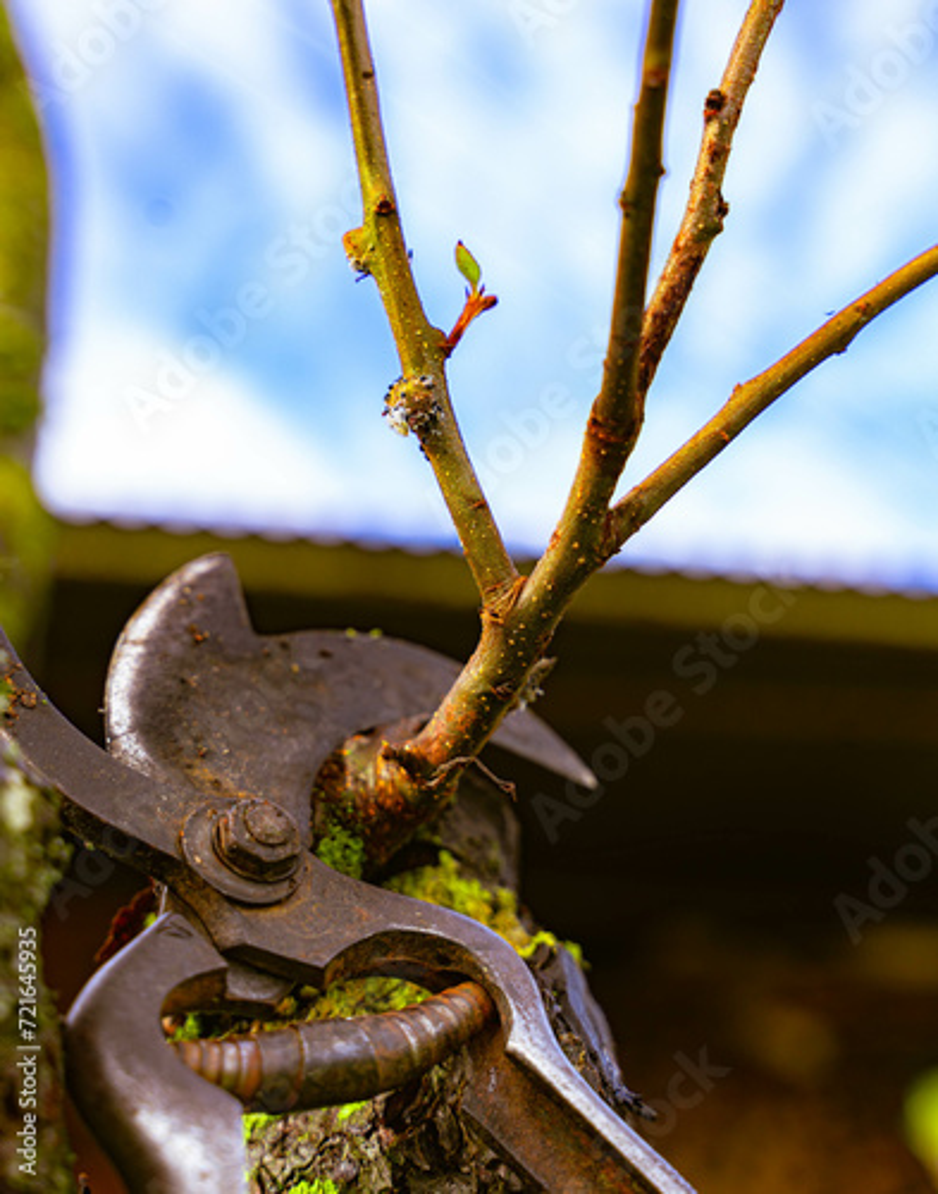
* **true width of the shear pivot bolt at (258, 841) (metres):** 0.011
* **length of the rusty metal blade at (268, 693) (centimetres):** 7.5
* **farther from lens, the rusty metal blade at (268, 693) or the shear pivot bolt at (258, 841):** rusty metal blade
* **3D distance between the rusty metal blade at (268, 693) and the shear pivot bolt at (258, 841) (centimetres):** 4.7
